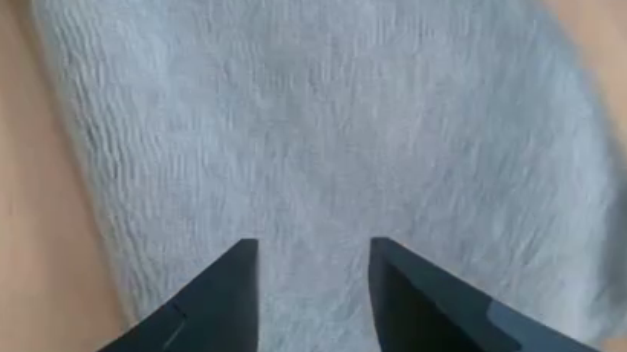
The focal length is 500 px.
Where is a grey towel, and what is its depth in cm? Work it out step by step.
Location: (328, 91)
Edge pixels: (98, 214), (553, 26)
Apparent size = √((553 - 98)² + (214 - 26)²) = 492 px
Physical size ≈ 16.0 cm
Distance = focal length × physical size / apparent size = 500 × 16.0 / 492 = 16.3 cm
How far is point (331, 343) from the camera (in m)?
0.143
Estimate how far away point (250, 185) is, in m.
0.154
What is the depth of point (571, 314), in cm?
14.5
